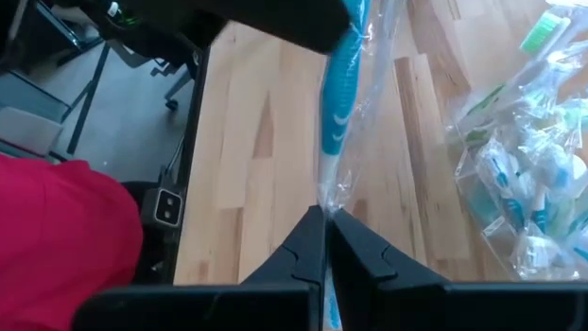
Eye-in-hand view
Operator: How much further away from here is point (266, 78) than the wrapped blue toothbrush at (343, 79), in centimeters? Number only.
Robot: 39.6
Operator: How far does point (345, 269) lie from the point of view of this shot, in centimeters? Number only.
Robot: 7.7
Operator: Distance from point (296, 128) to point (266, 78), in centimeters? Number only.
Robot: 11.2
